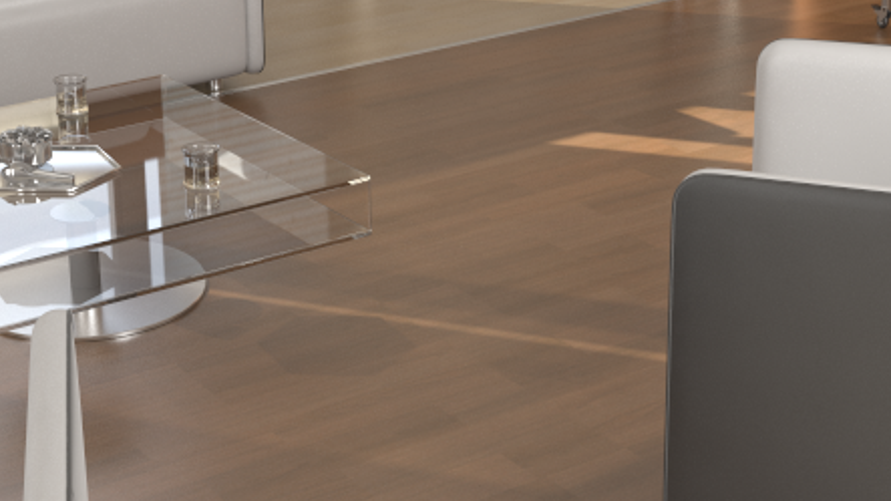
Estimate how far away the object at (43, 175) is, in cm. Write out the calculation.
Opposite edges: (1, 174), (75, 176)
Physical size ~ 15.2 cm
Size in the image = sqrt((75 - 1)**2 + (176 - 174)**2) = 74 px
Focal length ~ 1780 px
Distance = focal length * physical size / size in the image = 1780 * 15.2 / 74 = 365.6 cm
